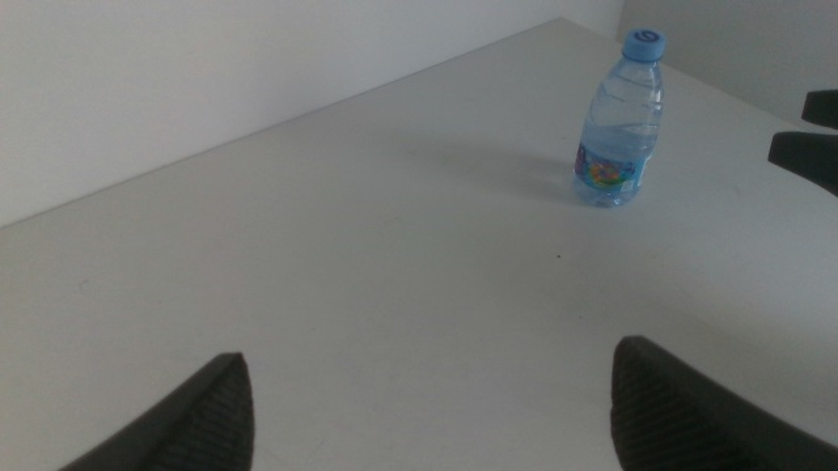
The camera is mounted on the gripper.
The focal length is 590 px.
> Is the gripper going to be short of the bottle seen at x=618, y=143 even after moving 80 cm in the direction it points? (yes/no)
No.
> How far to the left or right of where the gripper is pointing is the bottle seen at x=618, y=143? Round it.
It comes to 7 in to the right.
